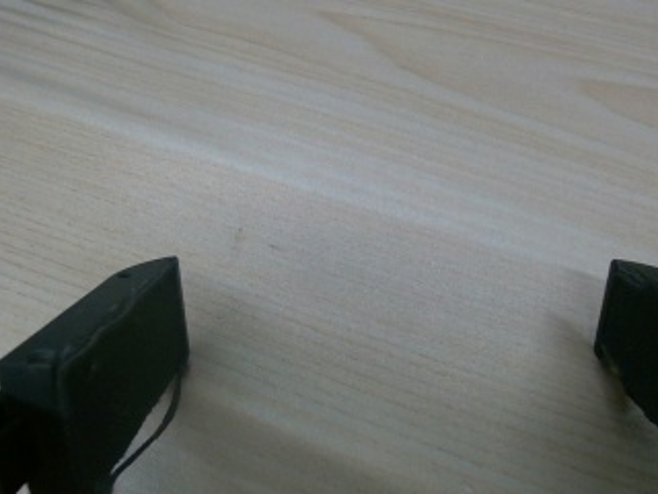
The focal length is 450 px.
Input: Give me the range from the camera to the spot at x=40, y=305.
Output: The distance between the lens and the spot at x=40, y=305 is 4.4 in.
Input: need distance the spot at x=550, y=299 to the spot at x=40, y=305
Output: In the real scene, the spot at x=550, y=299 and the spot at x=40, y=305 are separated by 4.9 in, point to point.
Input: Which object, the spot at x=656, y=412 or the spot at x=465, y=36, has more distance to the camera?
Output: From the camera's viewpoint, the farther of the spot at x=656, y=412 and the spot at x=465, y=36 is the spot at x=465, y=36.
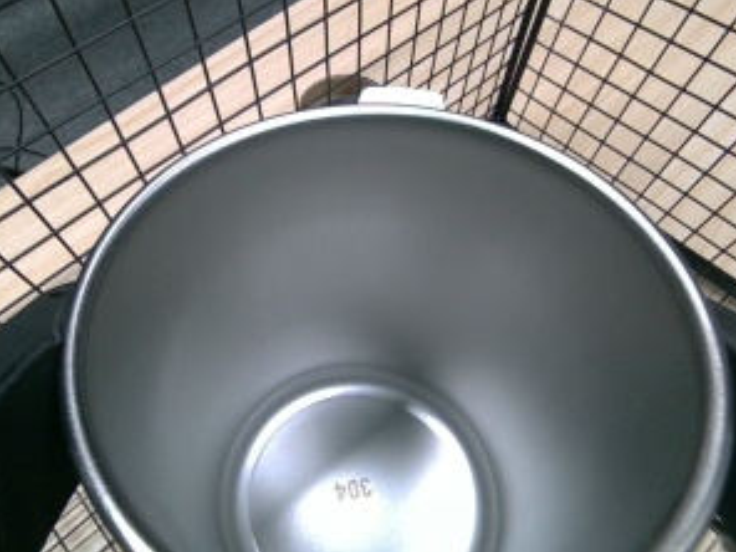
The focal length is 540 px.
Input: Give me the range from the camera to the spot at x=267, y=68.
Output: The distance between the lens and the spot at x=267, y=68 is 12.0 in.
Input: need distance the spot at x=63, y=262 to the spot at x=1, y=391
Output: In the real scene, the spot at x=63, y=262 and the spot at x=1, y=391 are separated by 8.2 in, point to point.
Input: Which object, the spot at x=1, y=384 or the spot at x=63, y=262, has more distance to the camera?
Output: From the camera's viewpoint, the farther of the spot at x=1, y=384 and the spot at x=63, y=262 is the spot at x=63, y=262.
